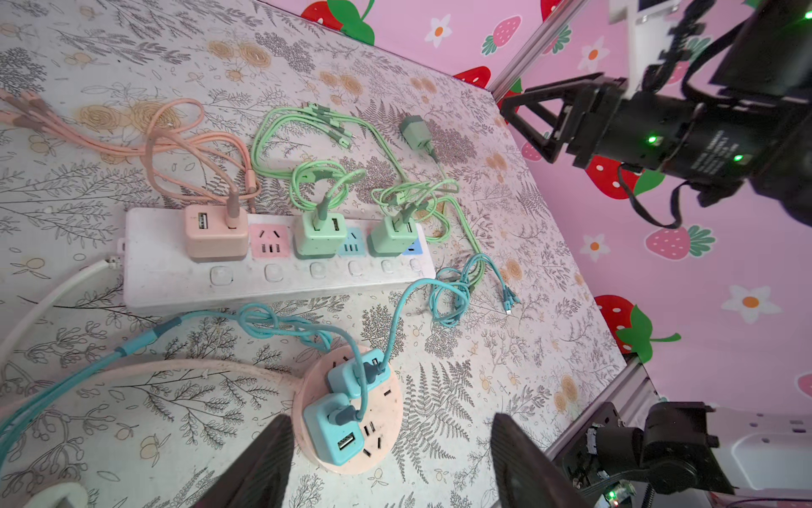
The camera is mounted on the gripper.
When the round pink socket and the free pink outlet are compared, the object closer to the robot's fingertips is the round pink socket.
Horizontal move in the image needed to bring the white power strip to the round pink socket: right.
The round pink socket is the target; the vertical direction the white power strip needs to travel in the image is down.
